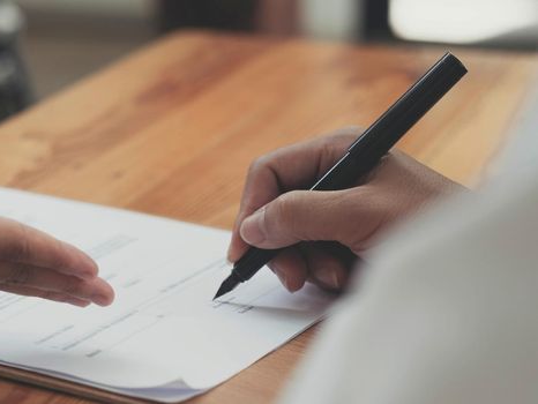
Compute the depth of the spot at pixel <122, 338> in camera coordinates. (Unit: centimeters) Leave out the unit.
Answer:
68.6
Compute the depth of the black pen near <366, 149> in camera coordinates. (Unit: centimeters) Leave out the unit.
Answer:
72.9
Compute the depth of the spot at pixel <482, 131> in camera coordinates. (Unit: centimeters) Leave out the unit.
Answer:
96.0
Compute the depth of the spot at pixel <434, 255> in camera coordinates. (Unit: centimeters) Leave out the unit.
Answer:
44.5
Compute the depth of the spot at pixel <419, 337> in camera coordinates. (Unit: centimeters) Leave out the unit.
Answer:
44.7
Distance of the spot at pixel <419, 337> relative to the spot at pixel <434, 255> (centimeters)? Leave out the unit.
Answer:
2.0
